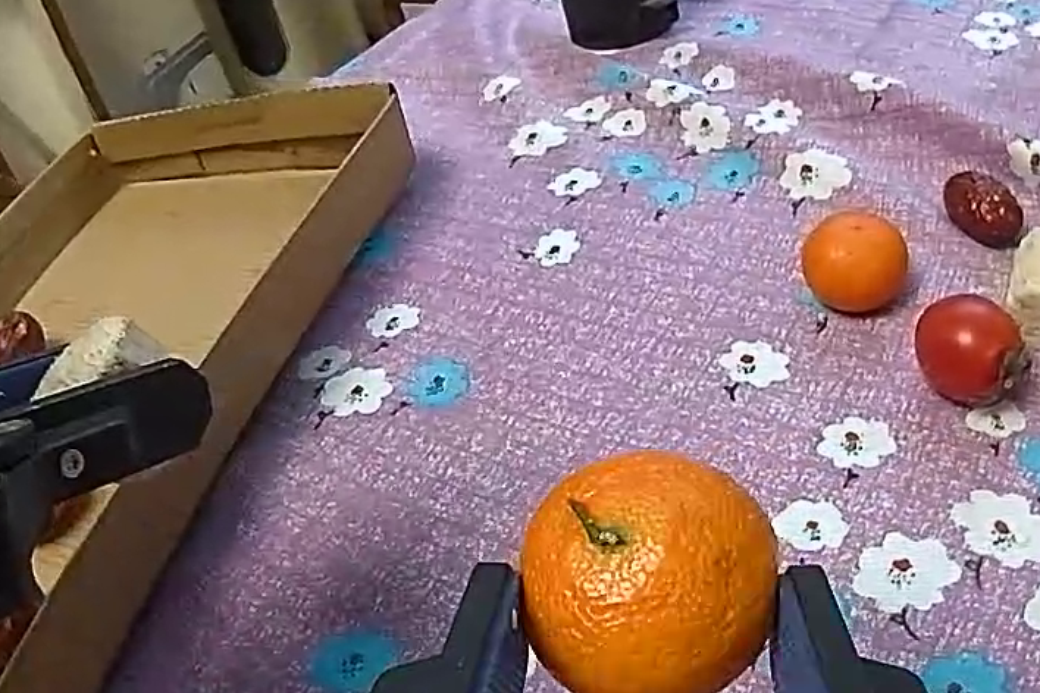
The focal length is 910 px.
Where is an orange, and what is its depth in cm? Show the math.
Position in the image: (648, 582)
Edges: (523, 597), (779, 564)
Apparent size = sqrt((779 - 523)^2 + (597 - 564)^2) = 258 px
Physical size: about 3.3 cm
Depth = focal length * physical size / apparent size = 910 * 3.3 / 258 = 11.6 cm
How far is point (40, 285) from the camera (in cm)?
37.1
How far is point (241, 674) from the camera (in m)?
0.220
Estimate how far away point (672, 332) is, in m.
0.288
